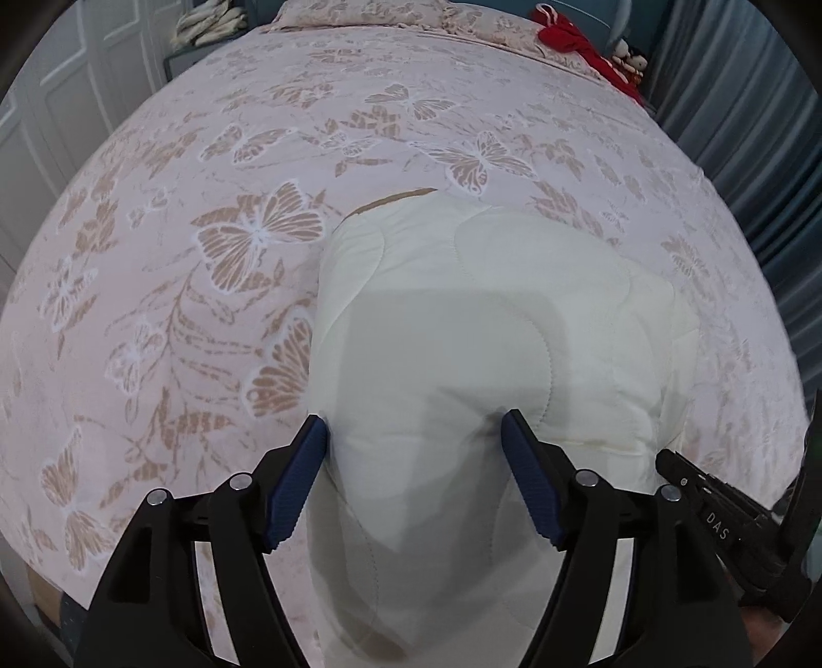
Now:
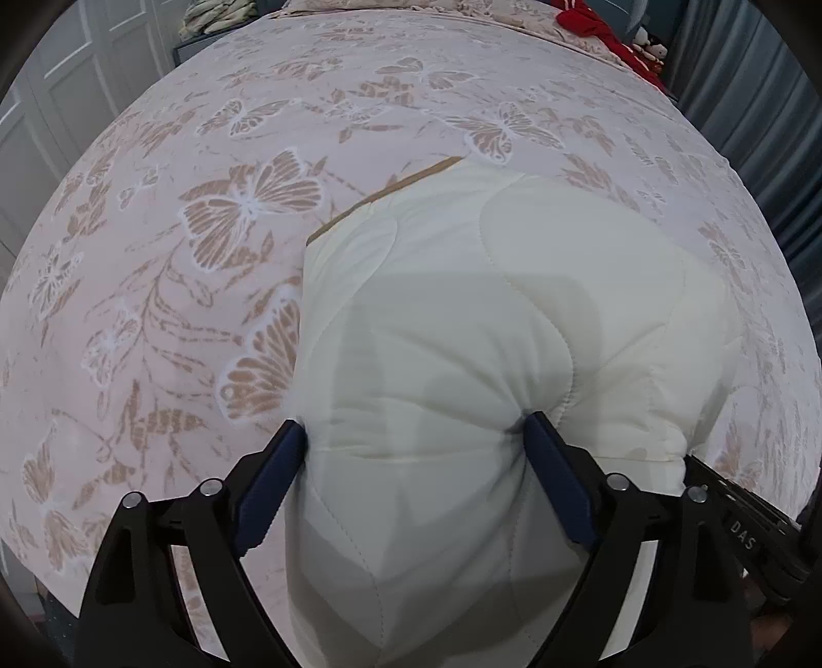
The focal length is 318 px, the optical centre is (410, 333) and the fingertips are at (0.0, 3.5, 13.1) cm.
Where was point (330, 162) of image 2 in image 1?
[329, 195]
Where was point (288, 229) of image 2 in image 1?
[297, 257]
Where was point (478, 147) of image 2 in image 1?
[457, 180]
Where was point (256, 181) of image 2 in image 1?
[263, 211]
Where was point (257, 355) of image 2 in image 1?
[277, 364]
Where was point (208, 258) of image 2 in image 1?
[226, 281]
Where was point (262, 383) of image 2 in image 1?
[282, 387]
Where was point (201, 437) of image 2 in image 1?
[230, 433]
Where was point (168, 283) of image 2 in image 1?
[190, 302]
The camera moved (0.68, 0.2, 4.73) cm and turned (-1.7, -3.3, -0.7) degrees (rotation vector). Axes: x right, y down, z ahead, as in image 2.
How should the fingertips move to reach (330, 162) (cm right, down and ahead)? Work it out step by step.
Same point in image 1: (329, 195)
Lens distortion: too large to triangulate
Depth by eye ≈ 24.6 cm
Right of the camera ≈ -7.1 cm
Down from the camera ≈ -15.3 cm
From the fingertips = (right, down, depth) − fingertips = (-7.1, -15.3, 24.6) − (0.0, 3.5, 13.1) = (-7.1, -18.8, 11.5) cm
Is that point where the fingertips would close? no
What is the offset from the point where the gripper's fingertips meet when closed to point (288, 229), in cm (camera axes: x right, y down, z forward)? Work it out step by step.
Same point in image 1: (297, 257)
Lens distortion: too large to triangulate
Depth by eye ≈ 21.1 cm
Right of the camera ≈ -8.9 cm
Down from the camera ≈ -7.6 cm
From the fingertips = (right, down, depth) − fingertips = (-8.9, -7.6, 21.1) − (0.0, 3.5, 13.1) = (-8.9, -11.1, 8.0) cm
Is that point where the fingertips would close? no
